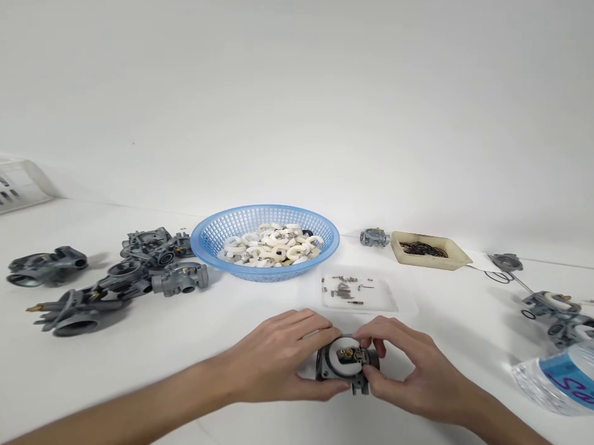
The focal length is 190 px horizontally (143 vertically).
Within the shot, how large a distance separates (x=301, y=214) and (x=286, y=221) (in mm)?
50

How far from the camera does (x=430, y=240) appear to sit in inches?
20.50

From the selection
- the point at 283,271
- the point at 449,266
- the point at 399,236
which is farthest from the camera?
the point at 399,236

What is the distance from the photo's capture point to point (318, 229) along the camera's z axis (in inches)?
19.06

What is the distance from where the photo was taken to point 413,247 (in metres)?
0.510

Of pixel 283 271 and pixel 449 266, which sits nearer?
pixel 283 271

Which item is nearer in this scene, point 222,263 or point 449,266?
point 222,263

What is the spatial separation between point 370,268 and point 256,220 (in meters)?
0.330

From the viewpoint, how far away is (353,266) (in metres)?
0.443

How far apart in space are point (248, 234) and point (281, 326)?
304 millimetres

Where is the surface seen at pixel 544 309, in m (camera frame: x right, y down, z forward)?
(0.499, 0.233, 0.325)

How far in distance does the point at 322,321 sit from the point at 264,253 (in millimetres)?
202

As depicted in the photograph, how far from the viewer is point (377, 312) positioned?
0.332m

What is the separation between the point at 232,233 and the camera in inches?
19.26

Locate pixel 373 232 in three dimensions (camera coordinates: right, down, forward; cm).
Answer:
(20.8, 3.7, 49.8)

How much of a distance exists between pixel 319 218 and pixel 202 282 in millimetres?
290

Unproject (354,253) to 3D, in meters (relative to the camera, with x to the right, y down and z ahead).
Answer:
(0.154, 0.108, 0.491)

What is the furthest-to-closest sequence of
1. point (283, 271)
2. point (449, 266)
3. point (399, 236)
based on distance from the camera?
1. point (399, 236)
2. point (449, 266)
3. point (283, 271)

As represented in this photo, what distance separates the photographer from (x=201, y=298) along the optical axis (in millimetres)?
357

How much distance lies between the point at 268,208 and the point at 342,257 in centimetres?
25.4

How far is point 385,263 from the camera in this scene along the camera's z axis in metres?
0.464

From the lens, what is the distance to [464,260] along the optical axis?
42.6cm
